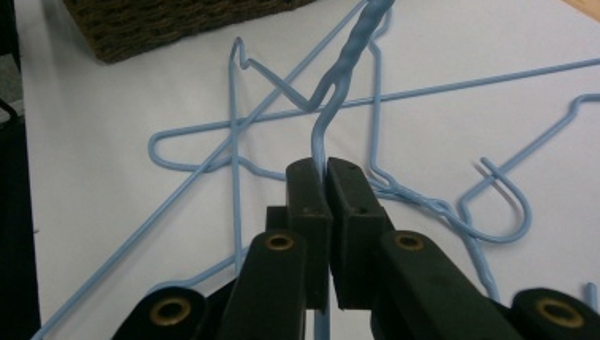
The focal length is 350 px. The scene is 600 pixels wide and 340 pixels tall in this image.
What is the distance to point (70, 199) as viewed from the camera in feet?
0.77

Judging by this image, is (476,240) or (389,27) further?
(389,27)

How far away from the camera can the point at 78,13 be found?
0.870ft

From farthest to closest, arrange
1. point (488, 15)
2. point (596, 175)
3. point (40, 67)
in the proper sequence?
point (488, 15) → point (40, 67) → point (596, 175)

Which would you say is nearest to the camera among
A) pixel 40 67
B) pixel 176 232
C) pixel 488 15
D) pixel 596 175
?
pixel 176 232

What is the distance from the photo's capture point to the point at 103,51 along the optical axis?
0.967ft

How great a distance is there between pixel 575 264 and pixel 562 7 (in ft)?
0.88

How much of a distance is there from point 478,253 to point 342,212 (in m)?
0.17

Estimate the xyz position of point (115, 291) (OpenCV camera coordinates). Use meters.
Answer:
(-0.111, 0.073, 0.202)

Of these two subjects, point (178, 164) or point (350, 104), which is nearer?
point (178, 164)

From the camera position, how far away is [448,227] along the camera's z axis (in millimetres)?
223

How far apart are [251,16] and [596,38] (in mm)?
313

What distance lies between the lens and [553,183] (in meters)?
0.24

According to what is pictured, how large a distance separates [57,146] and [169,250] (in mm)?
132

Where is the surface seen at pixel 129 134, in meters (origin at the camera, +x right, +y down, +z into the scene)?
(-0.133, -0.028, 0.265)

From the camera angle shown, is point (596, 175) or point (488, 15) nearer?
point (596, 175)

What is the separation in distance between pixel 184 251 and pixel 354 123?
15.4cm

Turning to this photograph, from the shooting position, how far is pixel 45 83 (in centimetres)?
29.5

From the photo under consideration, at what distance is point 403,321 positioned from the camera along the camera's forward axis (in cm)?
6.1

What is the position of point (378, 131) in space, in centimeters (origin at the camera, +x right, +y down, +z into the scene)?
(5.8, -2.9, 25.9)

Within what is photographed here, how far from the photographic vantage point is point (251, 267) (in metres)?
0.06

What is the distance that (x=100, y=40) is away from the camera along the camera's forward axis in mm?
286

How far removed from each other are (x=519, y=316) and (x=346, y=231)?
0.03 metres
